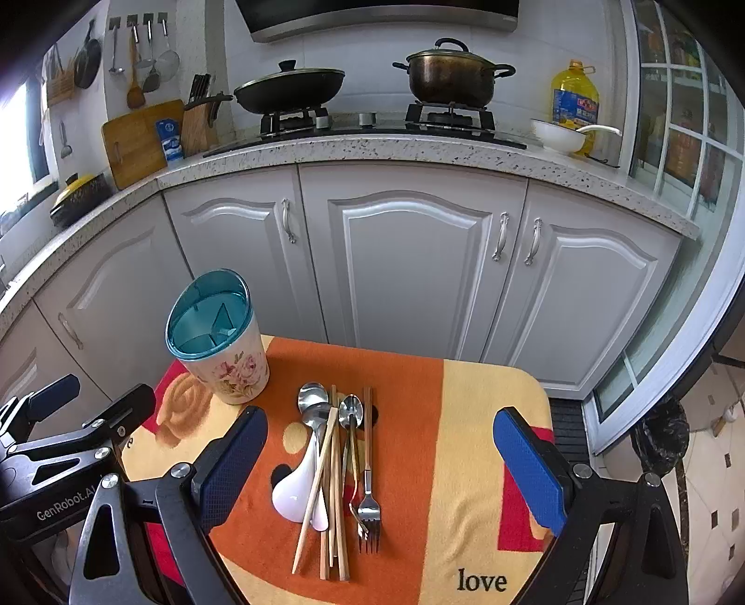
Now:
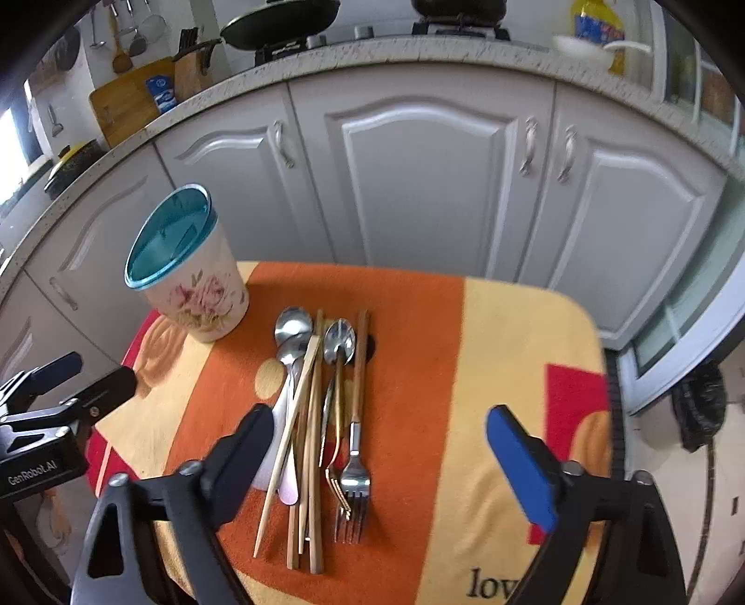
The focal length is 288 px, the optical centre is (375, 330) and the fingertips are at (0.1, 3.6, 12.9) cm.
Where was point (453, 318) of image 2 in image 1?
[435, 392]
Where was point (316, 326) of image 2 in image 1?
[332, 399]
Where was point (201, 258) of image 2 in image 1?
[243, 342]
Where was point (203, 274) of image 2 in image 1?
[243, 354]
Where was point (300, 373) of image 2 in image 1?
[324, 435]
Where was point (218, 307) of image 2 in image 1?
[250, 379]
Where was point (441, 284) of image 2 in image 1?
[425, 365]
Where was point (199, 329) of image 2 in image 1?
[231, 395]
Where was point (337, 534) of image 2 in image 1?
[359, 550]
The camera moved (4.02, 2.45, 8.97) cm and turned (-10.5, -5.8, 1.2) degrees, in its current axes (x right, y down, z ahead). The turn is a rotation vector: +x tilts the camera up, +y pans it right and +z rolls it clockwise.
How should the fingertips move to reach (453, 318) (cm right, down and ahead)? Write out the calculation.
In image 1: (435, 392)
Lens distortion: too large to triangulate
Depth ≈ 27.2 cm
Right of the camera ≈ 7.6 cm
Down from the camera ≈ -1.2 cm
Offset = (right, down, depth) - fingertips = (7.6, -1.2, 27.2) - (0.1, 3.6, 12.9) = (7.5, -4.8, 14.3) cm
Between the fingers? no
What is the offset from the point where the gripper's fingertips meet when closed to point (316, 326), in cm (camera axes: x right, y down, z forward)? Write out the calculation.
In image 1: (332, 399)
Lens distortion: small
Without the rotation = (332, 399) rotated by (10.5, 5.8, -1.2) degrees = (363, 345)
Parallax in x = 363 - 316 = 47 px
Pixels from centre = 363 - 375 = -12 px
Depth = (focal length * move right - pixels from centre * move ahead) / parallax = (288 * 4.02 - (-12) * 8.97) / 47 = (1157.76 - (-107.64)) / 47 = 1265.4 / 47 = 26.9 cm
Right of the camera = (x - centre x) * depth / focal length = (316 - 375) * 26.9 / 288 = -5.5 cm
Down from the camera = (y - centre y) * depth / focal length = (326 - 330) * 26.9 / 288 = -0.4 cm
Offset = (right, down, depth) - fingertips = (-5.5, -0.4, 26.9) - (0.1, 3.6, 12.9) = (-5.6, -4.0, 14.0) cm
Between the fingers? no
